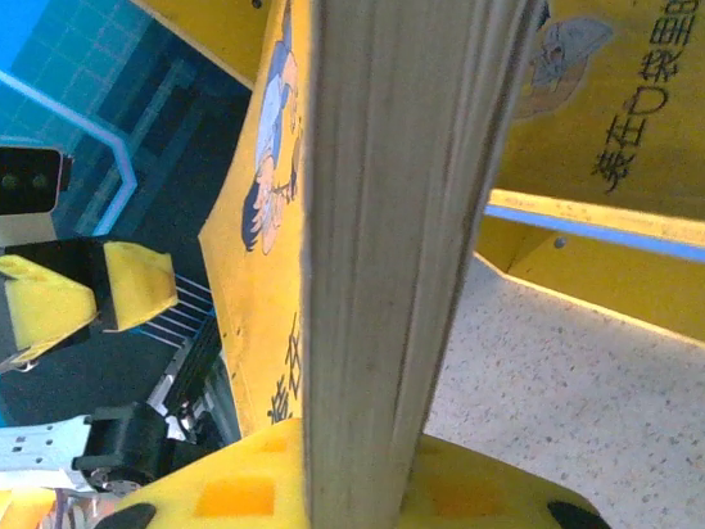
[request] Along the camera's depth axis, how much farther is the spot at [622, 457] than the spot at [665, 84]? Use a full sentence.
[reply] With the spot at [665, 84] set to zero depth, the spot at [622, 457] sits at 10cm.
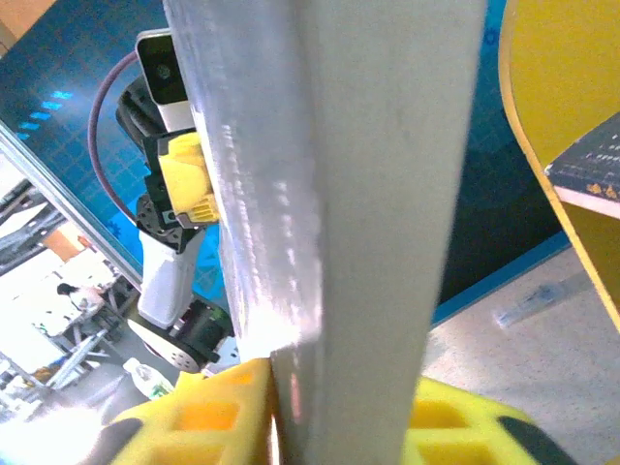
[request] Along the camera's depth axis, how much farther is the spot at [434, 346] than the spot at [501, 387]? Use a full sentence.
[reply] With the spot at [501, 387] set to zero depth, the spot at [434, 346] sits at 17cm.
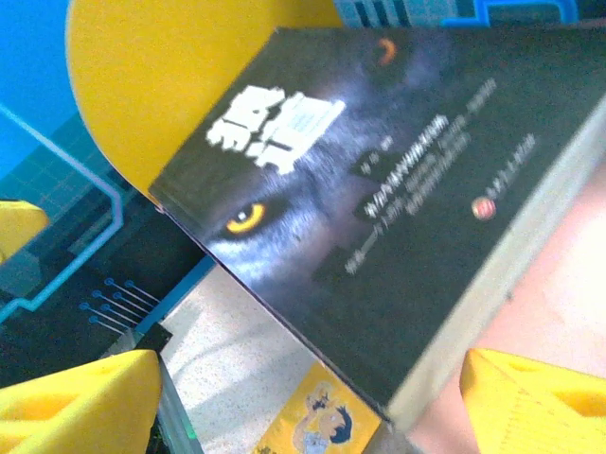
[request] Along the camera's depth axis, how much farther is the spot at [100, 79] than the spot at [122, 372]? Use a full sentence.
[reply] With the spot at [122, 372] set to zero depth, the spot at [100, 79] sits at 13cm.
